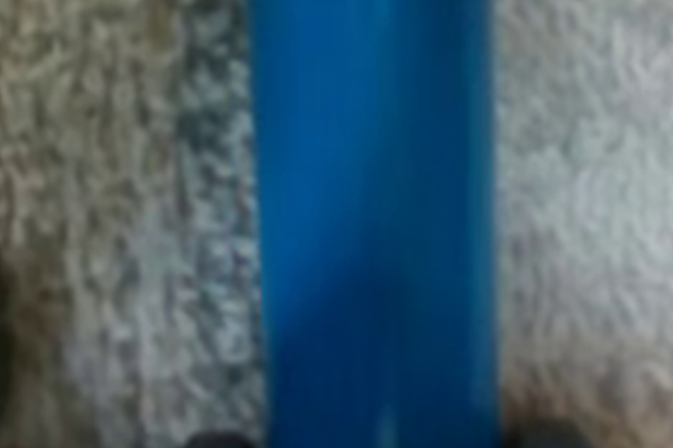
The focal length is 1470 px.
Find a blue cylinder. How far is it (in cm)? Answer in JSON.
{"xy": [374, 32], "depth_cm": 8.4}
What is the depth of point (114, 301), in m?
0.118
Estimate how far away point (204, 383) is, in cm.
11.9
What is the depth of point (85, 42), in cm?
11.4
